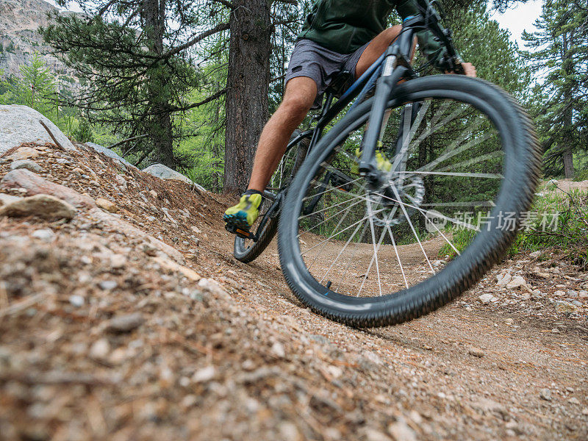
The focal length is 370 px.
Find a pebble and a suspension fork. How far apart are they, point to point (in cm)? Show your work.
Pebble: at (125, 323), depth ≈ 50.5 cm
Suspension fork: at (382, 102), depth ≈ 96.6 cm
Offset across the image ≈ 65.2 cm
Depth offset = 96.6 - 50.5 = 46.1 cm
Distance = √(offset across the image² + depth offset²) = √(65.2² + 46.1²) = 79.9 cm
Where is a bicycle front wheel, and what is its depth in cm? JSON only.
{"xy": [411, 203], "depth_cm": 107.1}
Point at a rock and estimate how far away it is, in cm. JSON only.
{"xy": [133, 233], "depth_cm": 90.6}
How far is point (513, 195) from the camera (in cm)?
73.9
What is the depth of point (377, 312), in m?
0.868
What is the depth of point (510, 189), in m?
0.746
